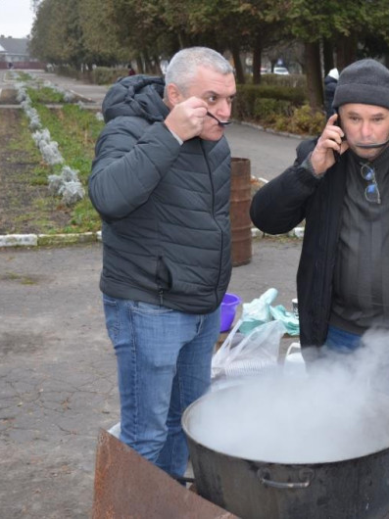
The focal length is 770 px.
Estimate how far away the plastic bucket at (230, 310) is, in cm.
476.2
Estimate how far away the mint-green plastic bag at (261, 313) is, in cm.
498.0
